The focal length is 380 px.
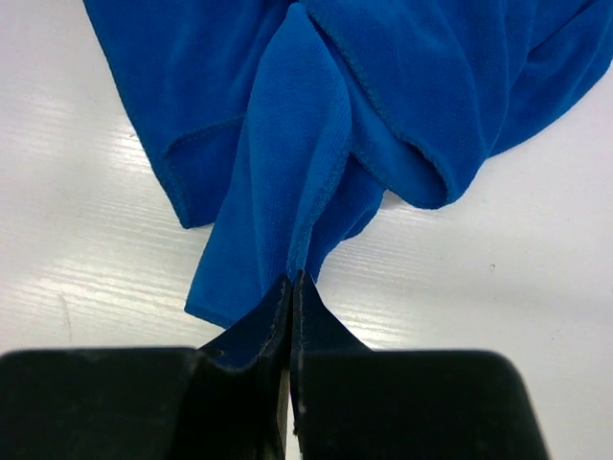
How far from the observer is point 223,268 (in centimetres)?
19.8

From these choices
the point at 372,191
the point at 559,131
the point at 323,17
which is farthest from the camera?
the point at 559,131

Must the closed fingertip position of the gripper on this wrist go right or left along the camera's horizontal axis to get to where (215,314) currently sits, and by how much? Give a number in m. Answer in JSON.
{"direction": "left", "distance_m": 0.043}

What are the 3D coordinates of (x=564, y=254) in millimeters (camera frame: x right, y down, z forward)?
(177, 15, 259)

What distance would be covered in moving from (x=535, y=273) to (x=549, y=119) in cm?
10.2

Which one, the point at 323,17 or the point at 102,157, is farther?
the point at 102,157

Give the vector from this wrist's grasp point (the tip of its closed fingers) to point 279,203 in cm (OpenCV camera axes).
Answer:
(-0.9, -3.3, 3.2)

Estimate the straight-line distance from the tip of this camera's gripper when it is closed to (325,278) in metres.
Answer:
0.099

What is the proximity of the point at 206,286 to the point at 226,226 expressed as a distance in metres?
0.033

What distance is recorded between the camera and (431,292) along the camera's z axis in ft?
0.830

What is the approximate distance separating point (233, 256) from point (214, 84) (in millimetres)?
105

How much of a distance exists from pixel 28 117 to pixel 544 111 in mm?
311

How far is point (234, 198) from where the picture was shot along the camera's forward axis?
20.2 cm

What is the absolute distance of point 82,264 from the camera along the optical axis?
0.763 feet

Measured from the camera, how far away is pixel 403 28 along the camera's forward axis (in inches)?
7.53

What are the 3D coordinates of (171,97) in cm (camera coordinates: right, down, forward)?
(-8.1, -8.0, 22.3)

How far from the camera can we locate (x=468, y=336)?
0.846 feet

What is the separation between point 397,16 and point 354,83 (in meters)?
0.039

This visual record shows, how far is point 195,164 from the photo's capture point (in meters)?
0.226

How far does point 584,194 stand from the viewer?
0.256 m

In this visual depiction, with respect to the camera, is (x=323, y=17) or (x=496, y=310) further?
(x=496, y=310)

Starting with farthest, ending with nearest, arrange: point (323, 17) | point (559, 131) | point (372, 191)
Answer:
1. point (559, 131)
2. point (372, 191)
3. point (323, 17)

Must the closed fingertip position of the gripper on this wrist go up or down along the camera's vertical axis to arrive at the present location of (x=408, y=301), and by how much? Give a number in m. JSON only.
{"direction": "down", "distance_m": 0.026}

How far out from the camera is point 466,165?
0.198m

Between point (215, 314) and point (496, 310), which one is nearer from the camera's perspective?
point (215, 314)

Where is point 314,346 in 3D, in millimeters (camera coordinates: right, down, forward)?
(1, 23, 78)
